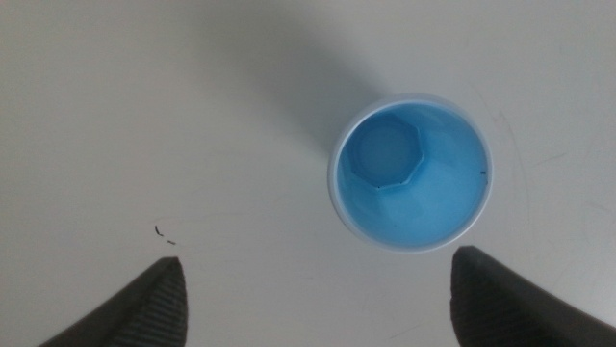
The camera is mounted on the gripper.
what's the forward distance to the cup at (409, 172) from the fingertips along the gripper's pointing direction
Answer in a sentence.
Projected onto the approach axis, the distance from the fingertips to the cup at (409, 172) comes to 5.7 inches.
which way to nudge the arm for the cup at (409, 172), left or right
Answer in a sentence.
With the gripper as reference, the cup at (409, 172) sits to the right.
